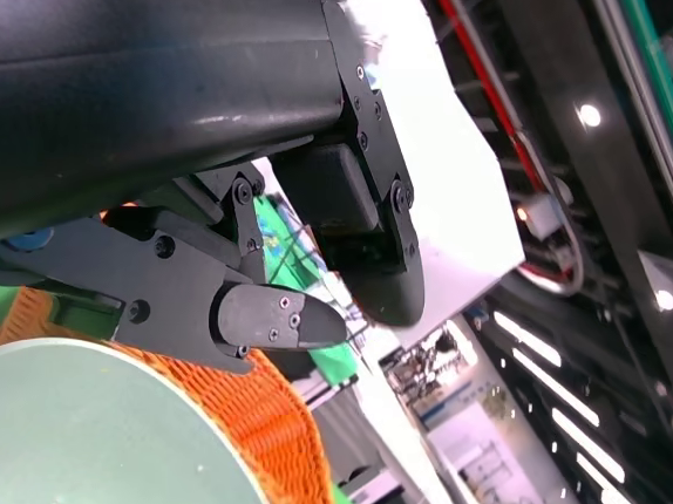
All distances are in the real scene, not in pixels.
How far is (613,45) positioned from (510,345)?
352.5cm

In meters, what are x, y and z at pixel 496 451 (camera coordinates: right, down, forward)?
(1.813, 2.264, 5.129)

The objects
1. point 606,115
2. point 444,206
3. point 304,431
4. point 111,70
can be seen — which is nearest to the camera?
point 111,70

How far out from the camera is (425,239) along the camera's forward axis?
5.982 feet

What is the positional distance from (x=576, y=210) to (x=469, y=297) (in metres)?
3.39

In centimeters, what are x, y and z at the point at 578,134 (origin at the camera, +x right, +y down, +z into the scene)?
(185.6, -90.4, 342.4)

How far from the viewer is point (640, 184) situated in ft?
10.63

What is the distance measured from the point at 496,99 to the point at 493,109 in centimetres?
36.4

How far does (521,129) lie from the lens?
389.3cm

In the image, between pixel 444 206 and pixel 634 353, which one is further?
pixel 634 353

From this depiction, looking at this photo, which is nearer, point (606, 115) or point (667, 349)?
point (606, 115)

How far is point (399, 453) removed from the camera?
3.877 ft

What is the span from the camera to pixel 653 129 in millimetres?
2596

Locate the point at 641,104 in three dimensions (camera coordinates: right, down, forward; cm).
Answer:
(174.9, -84.3, 253.2)

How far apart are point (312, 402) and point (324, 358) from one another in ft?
0.39

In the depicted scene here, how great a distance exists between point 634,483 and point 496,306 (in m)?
2.78

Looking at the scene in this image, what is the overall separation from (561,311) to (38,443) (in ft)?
18.59

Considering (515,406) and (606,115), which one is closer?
(606,115)

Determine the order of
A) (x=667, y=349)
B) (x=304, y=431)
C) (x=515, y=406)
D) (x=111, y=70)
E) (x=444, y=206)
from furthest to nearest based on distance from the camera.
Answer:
1. (x=515, y=406)
2. (x=667, y=349)
3. (x=444, y=206)
4. (x=304, y=431)
5. (x=111, y=70)

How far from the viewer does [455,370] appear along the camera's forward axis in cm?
492.9

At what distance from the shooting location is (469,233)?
2349mm

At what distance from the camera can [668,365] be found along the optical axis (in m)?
4.38

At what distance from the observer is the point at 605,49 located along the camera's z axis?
9.000 feet
